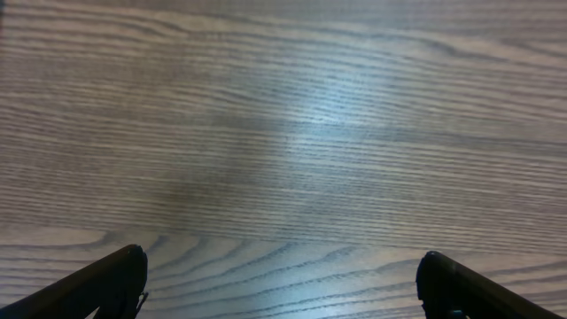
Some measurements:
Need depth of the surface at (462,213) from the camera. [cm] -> 22.1 cm
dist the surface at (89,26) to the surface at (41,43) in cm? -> 3.6 cm
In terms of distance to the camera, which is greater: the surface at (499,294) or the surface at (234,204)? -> the surface at (234,204)
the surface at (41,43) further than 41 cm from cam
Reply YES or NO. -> NO
